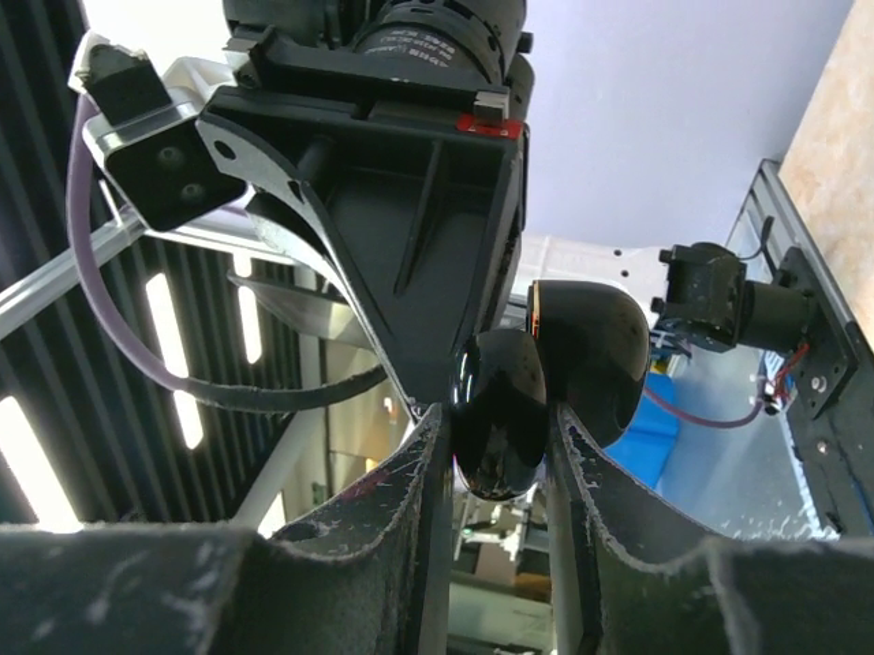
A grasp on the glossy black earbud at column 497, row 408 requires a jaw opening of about 2.1 cm.
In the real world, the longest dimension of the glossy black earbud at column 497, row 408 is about 3.8 cm.
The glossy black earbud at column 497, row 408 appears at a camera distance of 12.3 cm.
